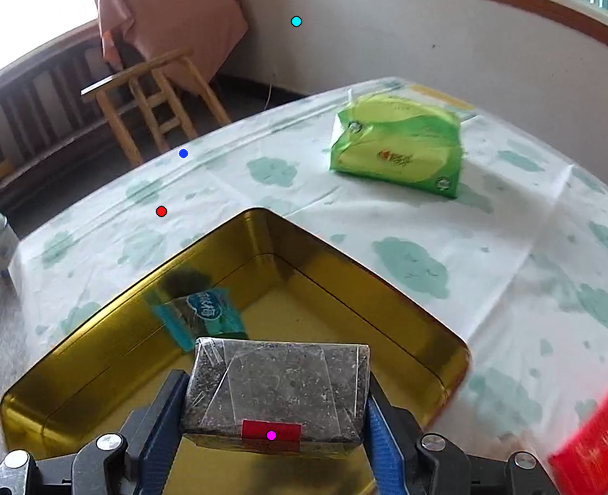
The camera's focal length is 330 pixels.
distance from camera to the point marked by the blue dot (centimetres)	41.7
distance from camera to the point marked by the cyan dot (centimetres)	152.6
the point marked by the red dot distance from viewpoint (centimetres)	32.9
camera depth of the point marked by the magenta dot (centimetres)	8.8
